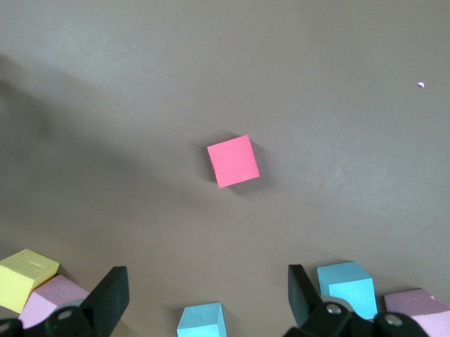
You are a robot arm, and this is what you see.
Q1. Would a small rightward shift of the gripper, as seen by the wrist camera, take it away from or toward the blue block at x=346, y=281?
A1. Toward

Q2. Hand placement for shoving the blue block at x=346, y=281 toward the gripper: right or left side of it, from the camera's view?
A2. Right

Q3. Once the picture is rotated 180 degrees, which would have the larger top-origin y pixel value, the blue block at x=346, y=281 or the pink cube at x=232, y=156?
A3. The pink cube

